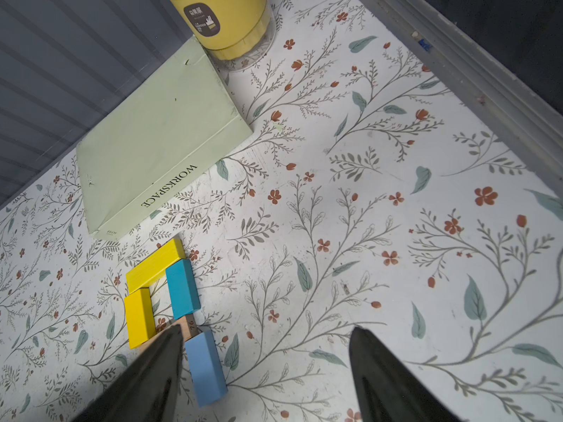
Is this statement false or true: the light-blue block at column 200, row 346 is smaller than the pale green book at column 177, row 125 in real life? true
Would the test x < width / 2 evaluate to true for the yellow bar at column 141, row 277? yes
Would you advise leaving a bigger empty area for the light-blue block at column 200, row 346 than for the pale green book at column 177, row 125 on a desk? no
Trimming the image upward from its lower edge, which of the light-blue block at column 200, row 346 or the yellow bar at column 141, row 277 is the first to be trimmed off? the light-blue block
